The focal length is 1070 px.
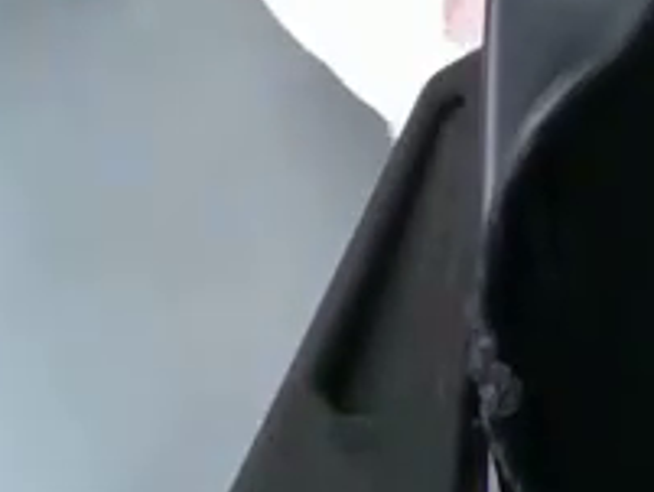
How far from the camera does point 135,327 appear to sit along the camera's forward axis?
1.366 meters

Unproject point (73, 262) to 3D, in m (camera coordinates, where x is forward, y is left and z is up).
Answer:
(1.465, 0.310, -0.016)

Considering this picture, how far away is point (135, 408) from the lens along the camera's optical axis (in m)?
1.312

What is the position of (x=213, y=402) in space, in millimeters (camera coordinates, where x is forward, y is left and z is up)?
(1258, 117, -170)

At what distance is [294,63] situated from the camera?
142.1 centimetres

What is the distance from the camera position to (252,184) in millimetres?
1365

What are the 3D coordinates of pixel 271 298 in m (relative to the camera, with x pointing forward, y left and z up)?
(1.276, 0.056, -0.057)

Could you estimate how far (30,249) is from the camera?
151.7 centimetres

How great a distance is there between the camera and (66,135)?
5.197ft

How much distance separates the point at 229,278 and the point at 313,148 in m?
0.185

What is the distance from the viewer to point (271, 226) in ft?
4.334

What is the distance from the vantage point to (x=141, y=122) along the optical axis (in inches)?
59.85

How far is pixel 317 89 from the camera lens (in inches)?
54.36

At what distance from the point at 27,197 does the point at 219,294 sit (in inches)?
15.30
